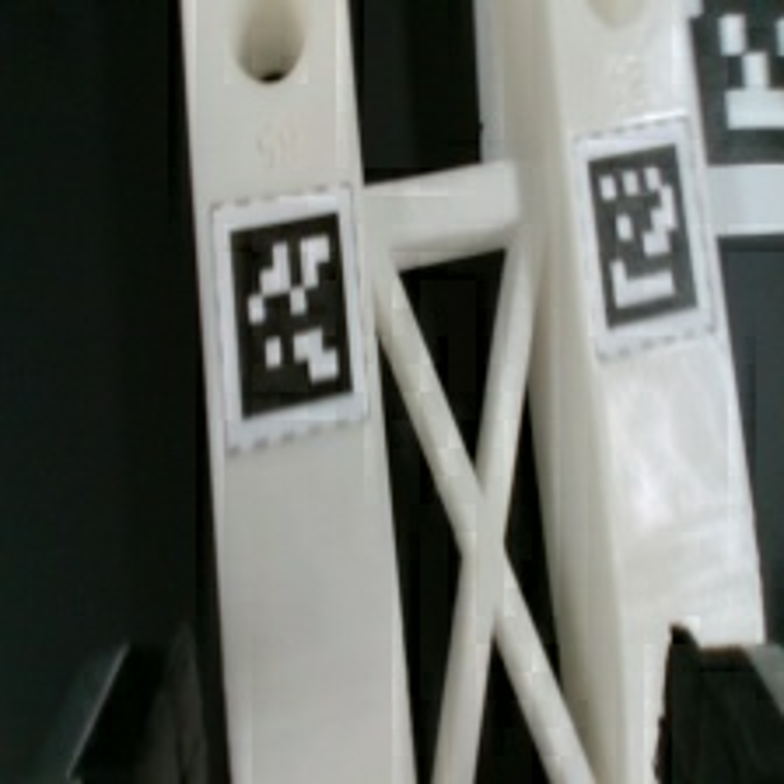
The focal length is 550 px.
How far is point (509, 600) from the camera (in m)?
0.105
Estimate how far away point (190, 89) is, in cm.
9.7
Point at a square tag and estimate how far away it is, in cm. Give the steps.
Position in the image: (292, 351)
Endpoints: (223, 324), (359, 315)
Span in pixels = sqrt((359 - 223)^2 + (324 - 315)^2) = 136 px
Actual span ≈ 2.3 cm
Depth = focal length * actual span / span in pixels = 550 * 2.3 / 136 = 9.3 cm
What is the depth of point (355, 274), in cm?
9.8
